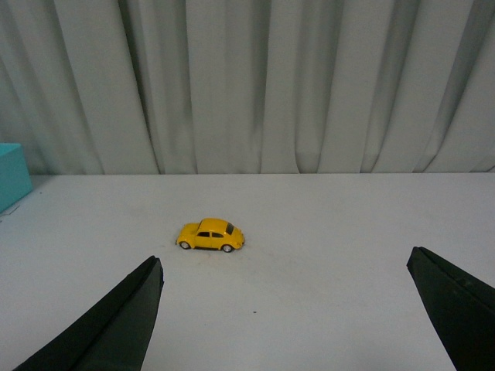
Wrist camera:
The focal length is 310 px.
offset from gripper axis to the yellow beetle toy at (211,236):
0.063 m to the left, 0.222 m down
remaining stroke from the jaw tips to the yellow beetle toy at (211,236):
0.288 m
